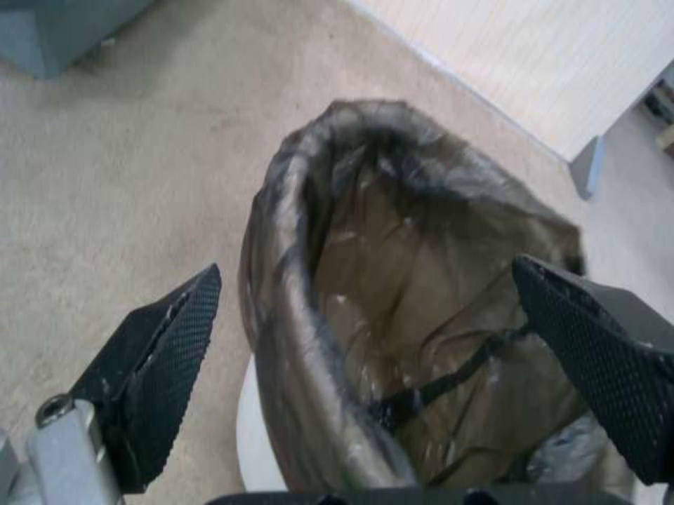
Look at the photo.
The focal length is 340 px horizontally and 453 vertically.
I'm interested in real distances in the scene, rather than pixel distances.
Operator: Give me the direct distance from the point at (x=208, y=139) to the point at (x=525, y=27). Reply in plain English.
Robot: The straight-line distance between the point at (x=208, y=139) and the point at (x=525, y=27) is 39.6 inches.
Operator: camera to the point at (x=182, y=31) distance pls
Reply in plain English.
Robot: The image puts the point at (x=182, y=31) at a depth of 24.0 inches.
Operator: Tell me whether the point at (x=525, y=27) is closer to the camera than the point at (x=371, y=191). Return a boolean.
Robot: False
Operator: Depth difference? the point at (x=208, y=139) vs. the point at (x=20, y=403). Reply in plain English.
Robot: The distance from the camera to the point at (x=208, y=139) exceeds that to the point at (x=20, y=403) by 9.0 inches.
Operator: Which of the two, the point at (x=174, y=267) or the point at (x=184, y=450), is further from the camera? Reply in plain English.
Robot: As for the point at (x=174, y=267) and the point at (x=184, y=450), the farther away is the point at (x=174, y=267).
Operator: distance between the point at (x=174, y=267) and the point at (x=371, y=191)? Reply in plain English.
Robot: The real-world distance between the point at (x=174, y=267) and the point at (x=371, y=191) is approximately 9.7 inches.
